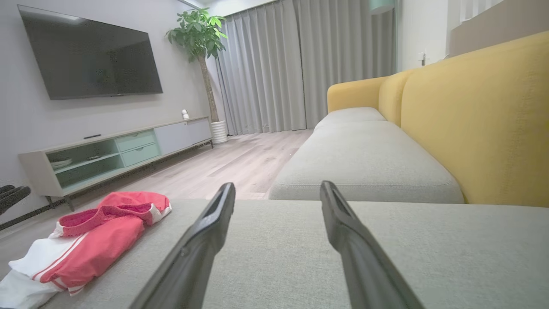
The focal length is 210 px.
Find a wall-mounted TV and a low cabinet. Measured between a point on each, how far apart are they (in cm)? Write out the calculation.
Wall-mounted TV: at (90, 60), depth ~ 197.6 cm
Low cabinet: at (116, 154), depth ~ 197.5 cm
Gap across the image ~ 96.6 cm
Depth gap = 197.6 - 197.5 = 0.1 cm
Distance = sqrt(gap across the image**2 + depth gap**2) = sqrt(96.6**2 + 0.1**2) = 96.6 cm
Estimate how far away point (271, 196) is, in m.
0.733
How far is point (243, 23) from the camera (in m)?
3.630
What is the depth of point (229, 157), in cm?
259.2
